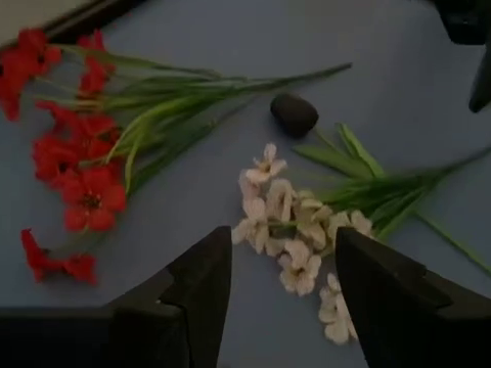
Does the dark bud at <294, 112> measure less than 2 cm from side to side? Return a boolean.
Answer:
false
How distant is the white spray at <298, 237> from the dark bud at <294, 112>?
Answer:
12.3 cm
